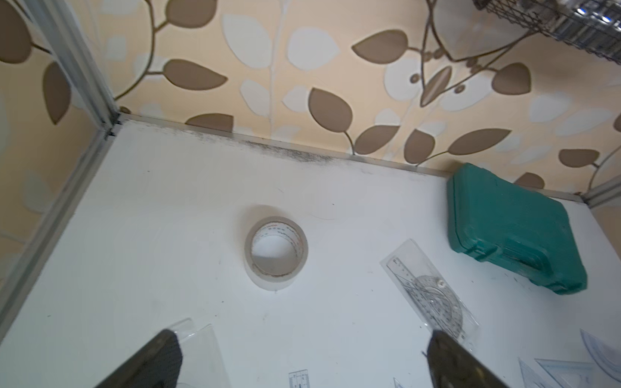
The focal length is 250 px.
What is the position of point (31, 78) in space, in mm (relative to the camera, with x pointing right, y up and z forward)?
(-372, 144, 326)

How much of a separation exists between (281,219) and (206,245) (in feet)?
0.419

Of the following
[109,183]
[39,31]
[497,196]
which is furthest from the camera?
[497,196]

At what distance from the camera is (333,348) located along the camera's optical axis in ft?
1.178

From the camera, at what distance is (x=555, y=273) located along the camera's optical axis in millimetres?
461

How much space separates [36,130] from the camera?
1.111 feet

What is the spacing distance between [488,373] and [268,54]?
454 mm

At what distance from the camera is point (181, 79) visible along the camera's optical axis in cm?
45.7

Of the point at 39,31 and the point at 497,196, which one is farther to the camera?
the point at 497,196

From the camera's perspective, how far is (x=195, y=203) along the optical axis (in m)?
0.427

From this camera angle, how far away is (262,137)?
551 millimetres

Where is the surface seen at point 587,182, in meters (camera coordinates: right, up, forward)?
(0.720, 0.027, 0.671)

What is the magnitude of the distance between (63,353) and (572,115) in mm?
902

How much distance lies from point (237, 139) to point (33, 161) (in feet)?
0.998

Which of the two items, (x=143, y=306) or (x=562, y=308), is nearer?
(x=143, y=306)

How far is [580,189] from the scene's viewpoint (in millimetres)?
690

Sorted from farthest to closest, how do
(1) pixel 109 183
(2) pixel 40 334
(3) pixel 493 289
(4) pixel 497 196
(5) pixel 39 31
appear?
(4) pixel 497 196 > (3) pixel 493 289 > (1) pixel 109 183 > (5) pixel 39 31 > (2) pixel 40 334

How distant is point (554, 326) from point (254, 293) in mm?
544

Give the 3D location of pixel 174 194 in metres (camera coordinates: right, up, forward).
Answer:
(-0.237, -0.001, 0.427)

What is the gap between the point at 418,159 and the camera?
605mm

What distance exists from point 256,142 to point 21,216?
1.224 ft

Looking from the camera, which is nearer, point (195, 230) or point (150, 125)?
point (195, 230)

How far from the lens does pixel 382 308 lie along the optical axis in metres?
0.405
